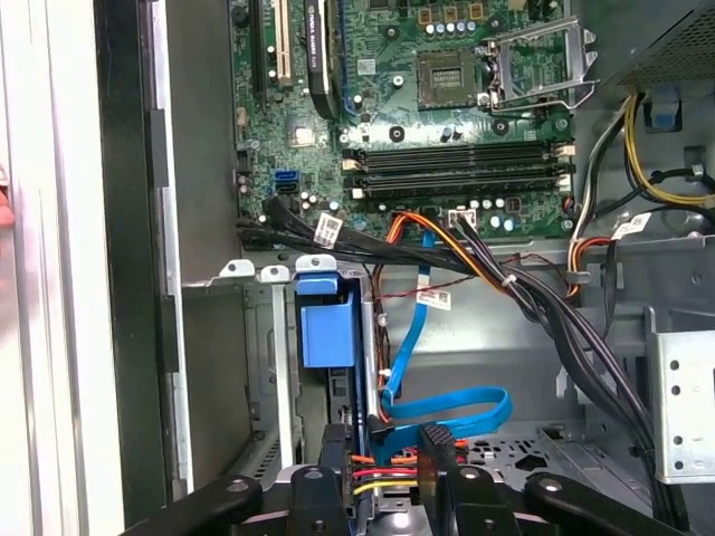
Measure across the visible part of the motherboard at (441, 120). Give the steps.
Actual span ≈ 24.6 cm
Endpoints: (236, 120), (571, 120)
Span in the image = 571 − 236 = 335 px
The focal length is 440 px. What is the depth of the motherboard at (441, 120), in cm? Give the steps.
Depth = focal length × actual span / span in the image = 440 × 24.6 / 335 = 32.3 cm
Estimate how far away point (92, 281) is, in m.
0.363
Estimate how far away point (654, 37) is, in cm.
23.3
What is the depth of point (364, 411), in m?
0.199
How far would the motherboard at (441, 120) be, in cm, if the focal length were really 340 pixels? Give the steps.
Depth = focal length × actual span / span in the image = 340 × 24.6 / 335 = 25.0 cm
